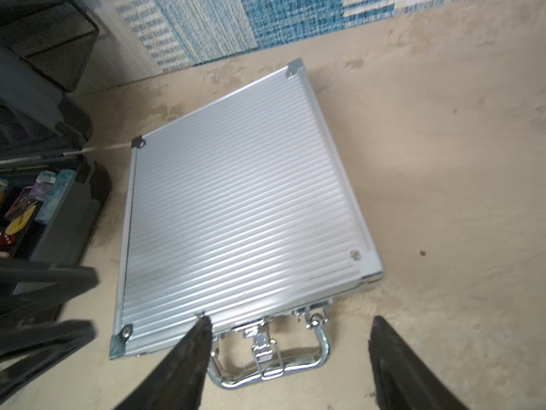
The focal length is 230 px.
To line the gripper up with the ribbed silver case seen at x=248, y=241, it needs to move three centimetres left.
To bring the tool in line with the handle, nudge it left.
For the jaws to point directly at the handle, the camera frame direction is down.
